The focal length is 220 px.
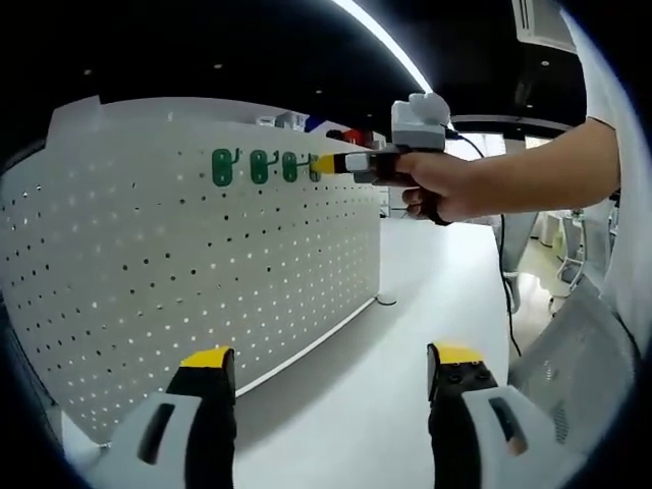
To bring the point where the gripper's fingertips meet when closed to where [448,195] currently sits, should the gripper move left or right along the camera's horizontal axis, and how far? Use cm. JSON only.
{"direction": "right", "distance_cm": 13.2}

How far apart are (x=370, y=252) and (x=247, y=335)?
0.33 meters

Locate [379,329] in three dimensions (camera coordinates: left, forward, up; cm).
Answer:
(-10.6, 41.8, -16.8)

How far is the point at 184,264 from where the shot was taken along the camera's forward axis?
195mm

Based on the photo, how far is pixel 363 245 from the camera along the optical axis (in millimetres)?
465

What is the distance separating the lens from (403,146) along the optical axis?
0.717 ft

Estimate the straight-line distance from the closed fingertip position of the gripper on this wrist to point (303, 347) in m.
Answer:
0.27

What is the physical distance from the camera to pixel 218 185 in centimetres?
21.3

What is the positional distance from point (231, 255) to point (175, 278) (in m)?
0.07

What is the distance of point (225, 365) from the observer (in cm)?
8.3

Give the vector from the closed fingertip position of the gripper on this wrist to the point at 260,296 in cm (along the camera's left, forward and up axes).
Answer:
(9.0, 15.4, -1.5)

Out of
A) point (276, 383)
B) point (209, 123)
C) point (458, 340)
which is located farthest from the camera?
point (458, 340)

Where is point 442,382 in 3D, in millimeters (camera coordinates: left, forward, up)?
(-47, 66, -55)

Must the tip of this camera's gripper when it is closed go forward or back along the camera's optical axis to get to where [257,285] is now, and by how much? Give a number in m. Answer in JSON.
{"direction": "forward", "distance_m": 0.149}

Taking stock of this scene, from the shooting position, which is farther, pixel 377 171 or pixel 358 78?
pixel 358 78

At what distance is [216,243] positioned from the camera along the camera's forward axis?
0.22 meters

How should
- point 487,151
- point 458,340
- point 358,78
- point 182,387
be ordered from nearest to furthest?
1. point 182,387
2. point 458,340
3. point 358,78
4. point 487,151

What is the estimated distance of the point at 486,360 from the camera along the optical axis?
26.8cm

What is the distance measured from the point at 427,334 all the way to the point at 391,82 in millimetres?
3796

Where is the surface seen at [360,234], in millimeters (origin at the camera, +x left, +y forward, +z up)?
(-66, 452, 29)

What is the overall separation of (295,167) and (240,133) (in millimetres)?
99

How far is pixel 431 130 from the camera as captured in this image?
0.649ft

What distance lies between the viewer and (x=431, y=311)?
458 millimetres

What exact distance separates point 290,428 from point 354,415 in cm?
8.6

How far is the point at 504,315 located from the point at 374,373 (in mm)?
361

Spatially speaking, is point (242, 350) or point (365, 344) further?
point (365, 344)

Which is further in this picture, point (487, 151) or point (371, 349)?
point (487, 151)
